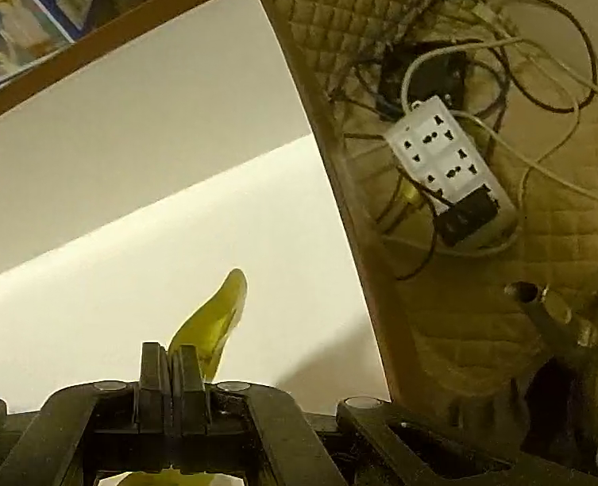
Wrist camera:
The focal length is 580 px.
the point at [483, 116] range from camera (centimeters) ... 70
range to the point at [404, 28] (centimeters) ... 77
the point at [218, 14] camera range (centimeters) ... 26
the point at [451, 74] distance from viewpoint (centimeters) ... 73
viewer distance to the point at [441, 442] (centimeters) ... 8
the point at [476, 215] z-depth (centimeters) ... 57
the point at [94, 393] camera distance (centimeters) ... 9
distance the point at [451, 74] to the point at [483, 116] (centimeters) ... 7
